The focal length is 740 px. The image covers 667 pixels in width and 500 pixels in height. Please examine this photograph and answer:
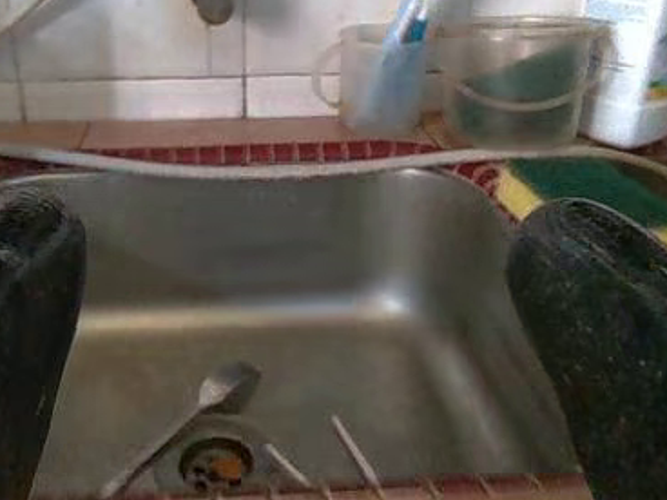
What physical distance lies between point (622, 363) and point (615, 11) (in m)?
0.551

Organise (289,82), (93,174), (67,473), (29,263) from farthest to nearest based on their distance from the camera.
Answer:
1. (289,82)
2. (93,174)
3. (67,473)
4. (29,263)

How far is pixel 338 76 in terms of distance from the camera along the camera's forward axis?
0.623 m

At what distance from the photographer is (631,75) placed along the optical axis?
574mm

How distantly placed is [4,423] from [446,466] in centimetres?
46.8

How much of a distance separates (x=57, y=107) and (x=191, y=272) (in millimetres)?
187

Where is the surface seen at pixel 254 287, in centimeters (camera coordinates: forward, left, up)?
(62.0, 6.9, -3.1)

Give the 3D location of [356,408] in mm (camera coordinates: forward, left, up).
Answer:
(557, -15, -116)

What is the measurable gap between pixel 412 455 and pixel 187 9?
1.267 ft

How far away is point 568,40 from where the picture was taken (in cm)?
53.2

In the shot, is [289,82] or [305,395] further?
[289,82]

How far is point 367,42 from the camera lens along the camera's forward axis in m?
0.569

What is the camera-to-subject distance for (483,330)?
1.787ft

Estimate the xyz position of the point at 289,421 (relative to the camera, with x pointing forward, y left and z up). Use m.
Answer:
(0.545, 0.034, -0.124)

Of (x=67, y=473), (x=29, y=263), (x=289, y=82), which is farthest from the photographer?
(x=289, y=82)

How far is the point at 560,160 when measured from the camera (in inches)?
19.84

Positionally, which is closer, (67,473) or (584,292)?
(584,292)

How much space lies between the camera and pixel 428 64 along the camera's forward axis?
0.577m

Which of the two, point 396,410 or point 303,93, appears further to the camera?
point 303,93

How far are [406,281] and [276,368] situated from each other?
0.128 metres

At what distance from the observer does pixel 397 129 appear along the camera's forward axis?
59.8 centimetres

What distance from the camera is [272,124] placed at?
0.625 m

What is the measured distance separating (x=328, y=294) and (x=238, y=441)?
0.508 feet
